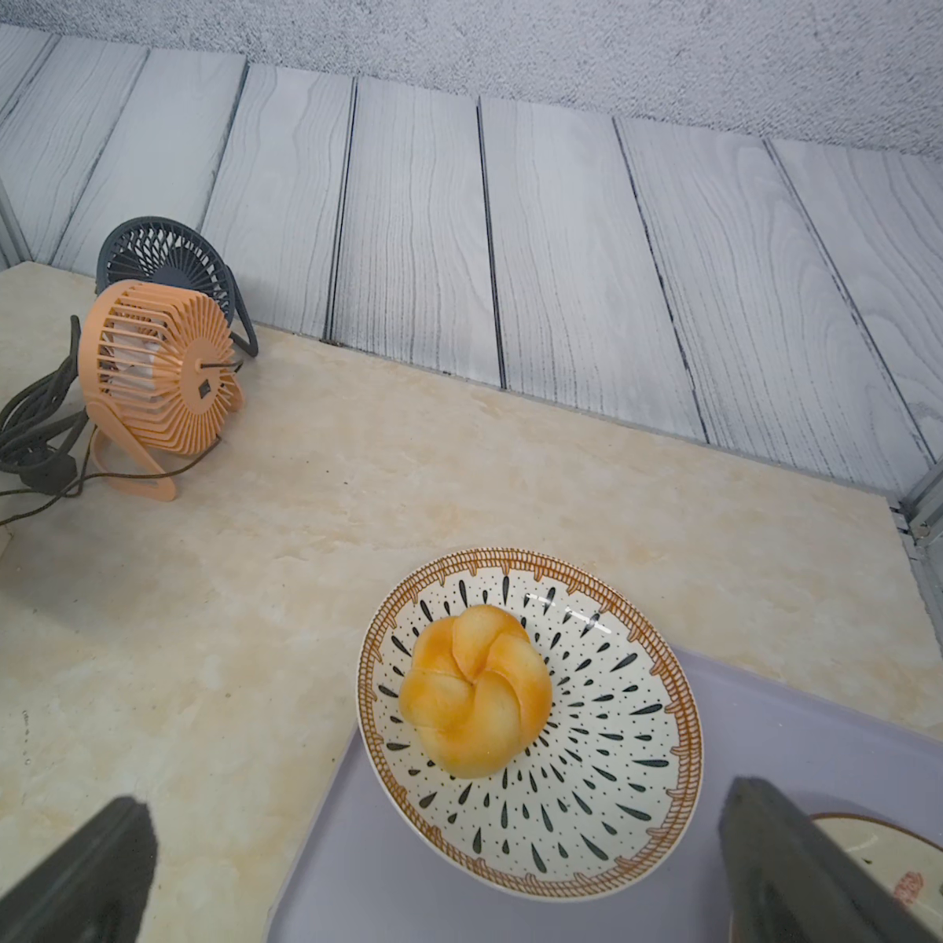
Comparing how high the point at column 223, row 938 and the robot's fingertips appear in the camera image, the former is lower.
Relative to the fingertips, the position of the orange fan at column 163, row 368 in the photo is higher.
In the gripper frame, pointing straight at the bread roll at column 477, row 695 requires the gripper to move down.
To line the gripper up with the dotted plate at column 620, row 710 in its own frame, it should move 12.7 cm right and 16.3 cm down.
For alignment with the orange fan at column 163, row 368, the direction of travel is left.
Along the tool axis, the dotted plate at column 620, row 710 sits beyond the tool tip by 17.7 cm.
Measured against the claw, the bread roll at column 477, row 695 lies right.
